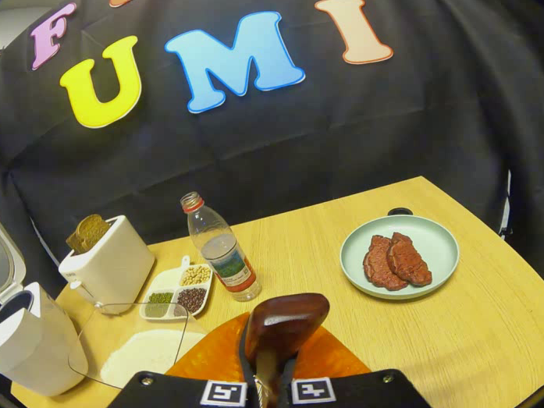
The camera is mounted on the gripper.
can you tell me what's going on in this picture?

a gripper is over a wooden table set with various food items and kitchen things, with a black cloth and colorful letters behind it.

What's the depth of the pale green plate at (428, 234) in this frame (m)? A rough figure will do. Return JSON.

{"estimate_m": 0.39}

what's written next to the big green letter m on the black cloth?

the letter m is actually blue, and it sits between a yellow u and an orange i.

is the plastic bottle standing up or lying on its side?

it's standing upright.

